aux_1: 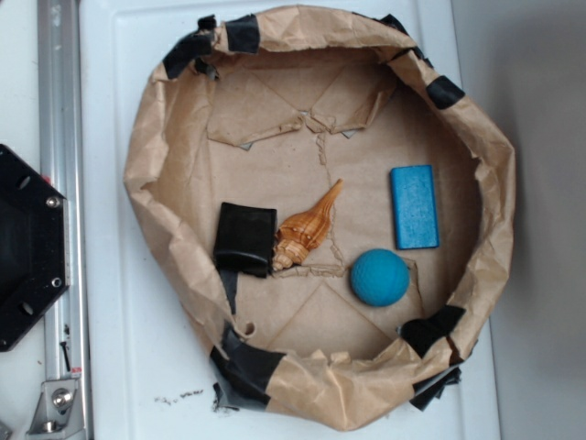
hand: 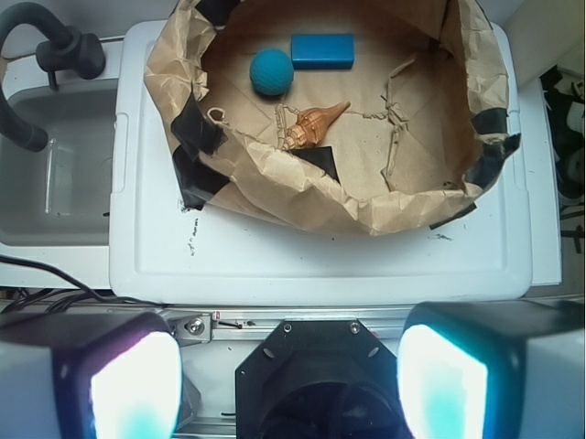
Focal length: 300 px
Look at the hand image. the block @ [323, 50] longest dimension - 68 millimeters
